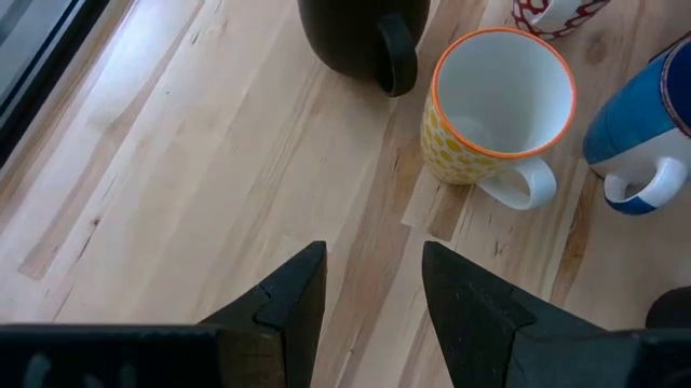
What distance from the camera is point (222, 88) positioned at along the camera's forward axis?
0.332 meters

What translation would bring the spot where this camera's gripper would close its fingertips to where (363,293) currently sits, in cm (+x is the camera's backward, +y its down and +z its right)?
(-17.7, 6.0, 0.2)

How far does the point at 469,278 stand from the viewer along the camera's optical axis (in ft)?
0.259

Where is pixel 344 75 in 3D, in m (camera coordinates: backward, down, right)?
(-0.329, -0.115, -0.003)

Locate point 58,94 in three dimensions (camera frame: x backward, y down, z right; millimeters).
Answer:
(-338, -101, -283)

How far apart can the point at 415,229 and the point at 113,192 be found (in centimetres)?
27.1

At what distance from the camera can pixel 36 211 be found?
0.313 metres

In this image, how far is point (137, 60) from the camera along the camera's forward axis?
342 mm

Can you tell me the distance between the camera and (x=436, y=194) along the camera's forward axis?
30.1 cm

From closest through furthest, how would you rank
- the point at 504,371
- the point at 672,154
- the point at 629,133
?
1. the point at 504,371
2. the point at 672,154
3. the point at 629,133

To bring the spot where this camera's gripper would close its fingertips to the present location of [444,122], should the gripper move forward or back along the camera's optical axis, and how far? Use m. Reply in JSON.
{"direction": "forward", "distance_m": 0.095}

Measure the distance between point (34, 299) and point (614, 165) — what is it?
0.486m

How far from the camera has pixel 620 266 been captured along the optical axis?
281 millimetres

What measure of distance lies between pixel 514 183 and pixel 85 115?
388 millimetres

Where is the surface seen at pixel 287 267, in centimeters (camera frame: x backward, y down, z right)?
(-8.4, 1.7, -1.4)

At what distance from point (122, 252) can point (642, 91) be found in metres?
0.410

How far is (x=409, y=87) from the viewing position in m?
0.257

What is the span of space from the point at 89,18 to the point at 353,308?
0.387m

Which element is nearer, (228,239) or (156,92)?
(228,239)

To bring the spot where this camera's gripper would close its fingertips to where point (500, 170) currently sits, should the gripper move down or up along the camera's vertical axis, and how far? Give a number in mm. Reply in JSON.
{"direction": "up", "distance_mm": 36}

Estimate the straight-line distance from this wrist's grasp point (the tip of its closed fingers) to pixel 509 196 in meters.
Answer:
0.176

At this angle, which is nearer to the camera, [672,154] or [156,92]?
[672,154]

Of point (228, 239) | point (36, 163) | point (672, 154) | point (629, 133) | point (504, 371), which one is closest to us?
point (504, 371)

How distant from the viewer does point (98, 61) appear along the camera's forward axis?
344 millimetres

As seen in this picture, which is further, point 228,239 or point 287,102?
point 287,102

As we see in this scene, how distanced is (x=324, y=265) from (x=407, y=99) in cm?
25.6

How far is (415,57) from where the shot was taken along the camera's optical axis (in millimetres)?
239
